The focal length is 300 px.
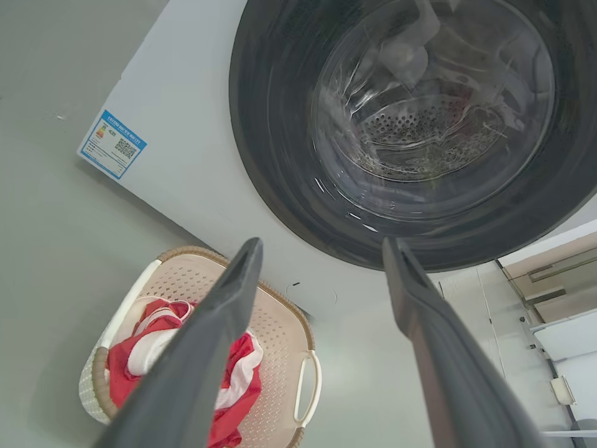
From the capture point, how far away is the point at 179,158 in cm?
47.7

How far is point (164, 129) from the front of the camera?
0.450 metres

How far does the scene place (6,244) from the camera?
0.409 meters

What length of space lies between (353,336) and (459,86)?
2.492 ft

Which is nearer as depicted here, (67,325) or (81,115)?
(67,325)

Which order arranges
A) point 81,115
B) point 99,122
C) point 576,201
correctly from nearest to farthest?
point 576,201, point 99,122, point 81,115

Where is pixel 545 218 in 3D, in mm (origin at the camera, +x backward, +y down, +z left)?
(-405, -9, -357)

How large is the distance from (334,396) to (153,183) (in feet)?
2.110

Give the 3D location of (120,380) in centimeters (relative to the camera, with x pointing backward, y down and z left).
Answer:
(-36.9, 19.1, 21.6)

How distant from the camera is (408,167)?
48.2 cm

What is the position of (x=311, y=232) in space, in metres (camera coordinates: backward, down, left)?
(-0.491, 0.014, -0.024)

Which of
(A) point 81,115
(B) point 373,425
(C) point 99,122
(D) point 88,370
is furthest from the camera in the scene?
(B) point 373,425

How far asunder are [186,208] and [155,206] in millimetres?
57

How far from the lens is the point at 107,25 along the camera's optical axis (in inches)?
28.98

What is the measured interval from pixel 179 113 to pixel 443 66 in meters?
0.352

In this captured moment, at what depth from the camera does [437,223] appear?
1.580 feet

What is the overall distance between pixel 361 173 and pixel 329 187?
6.3 centimetres

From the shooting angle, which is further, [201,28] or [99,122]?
[99,122]

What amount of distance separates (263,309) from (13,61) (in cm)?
59.8

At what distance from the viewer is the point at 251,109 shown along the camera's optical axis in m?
0.386

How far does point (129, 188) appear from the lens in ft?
1.756

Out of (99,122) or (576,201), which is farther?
(99,122)

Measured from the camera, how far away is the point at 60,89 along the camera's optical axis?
57.3cm
